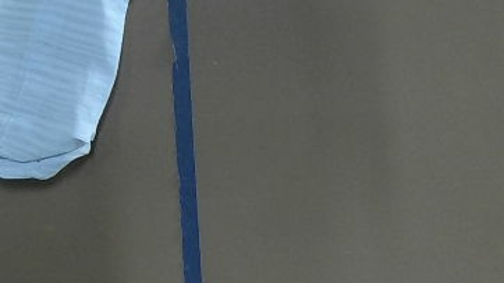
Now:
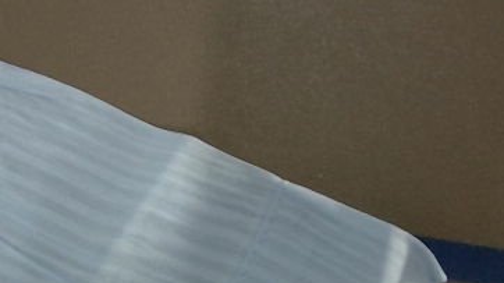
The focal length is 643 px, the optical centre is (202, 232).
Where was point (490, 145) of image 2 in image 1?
out of view
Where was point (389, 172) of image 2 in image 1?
out of view
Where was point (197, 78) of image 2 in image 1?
out of view
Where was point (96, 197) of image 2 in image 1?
out of view
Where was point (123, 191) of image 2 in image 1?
out of view
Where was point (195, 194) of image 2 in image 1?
out of view
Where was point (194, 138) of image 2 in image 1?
out of view
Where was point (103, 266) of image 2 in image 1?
out of view
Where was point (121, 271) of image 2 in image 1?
out of view
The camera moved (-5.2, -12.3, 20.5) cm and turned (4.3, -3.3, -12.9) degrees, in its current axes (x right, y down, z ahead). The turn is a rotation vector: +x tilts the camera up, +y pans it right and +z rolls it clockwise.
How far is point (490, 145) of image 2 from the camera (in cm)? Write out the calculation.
Match in image 1: out of view, so can't triangulate
Estimated depth ~ 16.9 cm
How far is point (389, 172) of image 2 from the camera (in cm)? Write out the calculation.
Match in image 1: out of view, so can't triangulate
Estimated depth ~ 17.0 cm
